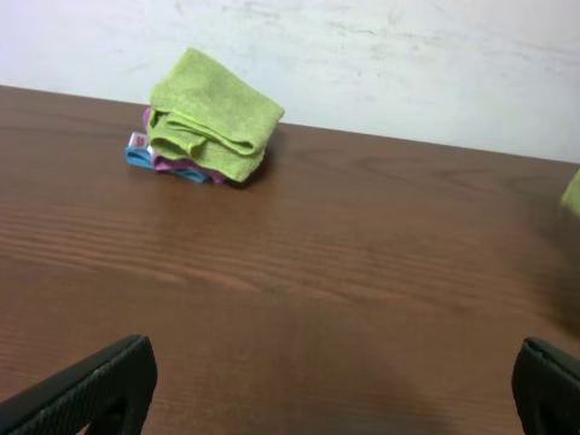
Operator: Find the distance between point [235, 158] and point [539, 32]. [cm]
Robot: about 46.2 cm
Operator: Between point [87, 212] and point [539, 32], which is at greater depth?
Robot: point [539, 32]
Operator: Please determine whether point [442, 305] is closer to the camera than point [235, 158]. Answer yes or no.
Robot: yes
